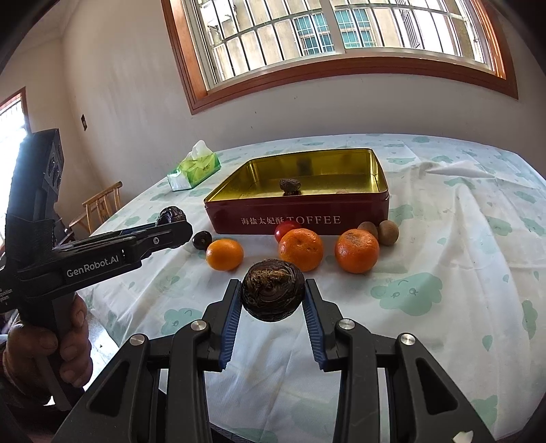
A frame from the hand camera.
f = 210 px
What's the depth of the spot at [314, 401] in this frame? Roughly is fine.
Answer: Estimated at 10 cm.
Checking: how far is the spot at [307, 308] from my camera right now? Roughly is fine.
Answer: Its depth is about 10 cm.
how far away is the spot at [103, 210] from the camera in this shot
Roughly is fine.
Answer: 109 cm, roughly.
